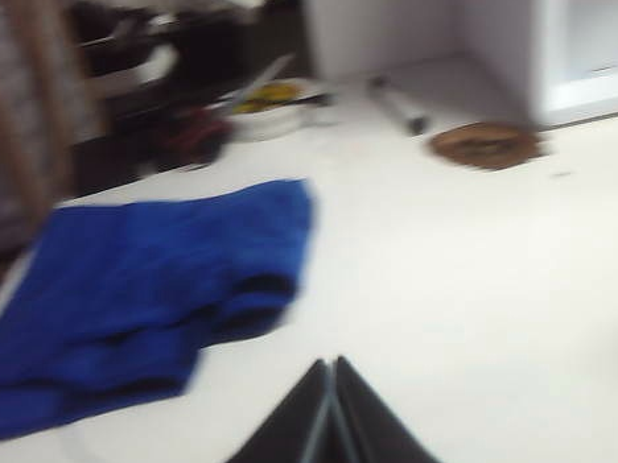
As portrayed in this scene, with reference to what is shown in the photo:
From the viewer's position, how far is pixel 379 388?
0.309m

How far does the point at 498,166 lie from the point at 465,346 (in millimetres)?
200

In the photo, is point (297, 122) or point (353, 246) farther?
point (297, 122)

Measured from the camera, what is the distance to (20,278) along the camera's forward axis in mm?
476

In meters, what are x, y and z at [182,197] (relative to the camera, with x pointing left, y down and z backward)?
(0.117, -0.032, -0.560)

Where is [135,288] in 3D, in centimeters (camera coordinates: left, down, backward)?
(11.2, 3.7, -39.2)

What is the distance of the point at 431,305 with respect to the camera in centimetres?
35.2

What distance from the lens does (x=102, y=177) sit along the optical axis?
0.622m

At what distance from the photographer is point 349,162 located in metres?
0.537

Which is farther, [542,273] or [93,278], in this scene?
[93,278]

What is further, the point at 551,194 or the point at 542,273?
the point at 551,194

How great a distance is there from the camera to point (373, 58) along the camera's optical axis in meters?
0.741

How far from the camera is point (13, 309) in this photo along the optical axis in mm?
444

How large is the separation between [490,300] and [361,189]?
17.5cm

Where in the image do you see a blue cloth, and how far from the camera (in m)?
[145, 293], 0.384 m

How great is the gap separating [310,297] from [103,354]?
12.8 cm

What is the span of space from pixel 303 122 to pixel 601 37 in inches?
11.53

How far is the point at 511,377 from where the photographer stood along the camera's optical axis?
0.970ft
